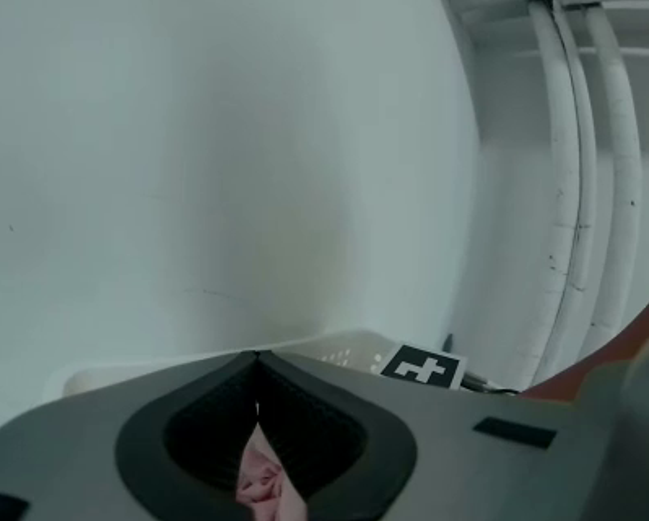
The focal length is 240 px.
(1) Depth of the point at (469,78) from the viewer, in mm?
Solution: 766 mm.
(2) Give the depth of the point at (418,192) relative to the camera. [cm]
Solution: 50.5 cm.
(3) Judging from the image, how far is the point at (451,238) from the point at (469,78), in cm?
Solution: 62.3 cm.
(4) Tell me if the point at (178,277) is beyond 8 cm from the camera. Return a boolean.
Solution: True
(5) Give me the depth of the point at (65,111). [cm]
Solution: 9.0 cm.
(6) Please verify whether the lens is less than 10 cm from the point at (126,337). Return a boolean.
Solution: False
